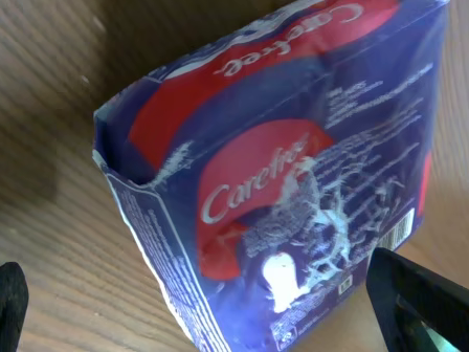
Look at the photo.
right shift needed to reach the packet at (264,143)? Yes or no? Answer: yes
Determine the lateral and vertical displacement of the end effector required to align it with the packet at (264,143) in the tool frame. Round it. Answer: right 0.02 meters; up 0.04 meters
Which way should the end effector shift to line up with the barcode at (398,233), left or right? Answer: right
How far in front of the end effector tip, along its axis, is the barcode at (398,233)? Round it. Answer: 0.04 meters
